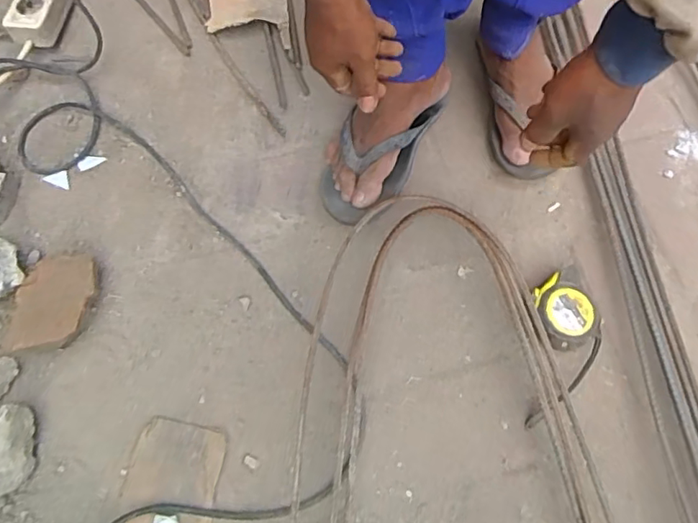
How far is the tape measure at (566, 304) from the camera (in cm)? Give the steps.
Opposite edges: (549, 276), (583, 345)
Real size ≈ 8.5 cm
Apparent size = √((583 - 549)² + (345 - 276)²) = 77 px
Focal length ≈ 570 px
Distance = focal length · real size / apparent size = 570 · 8.5 / 77 = 62.9 cm
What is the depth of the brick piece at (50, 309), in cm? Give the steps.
Opposite edges: (50, 256), (50, 349)
Real size ≈ 10.7 cm
Apparent size = 349 - 256 = 93 px
Distance = focal length · real size / apparent size = 570 · 10.7 / 93 = 65.6 cm
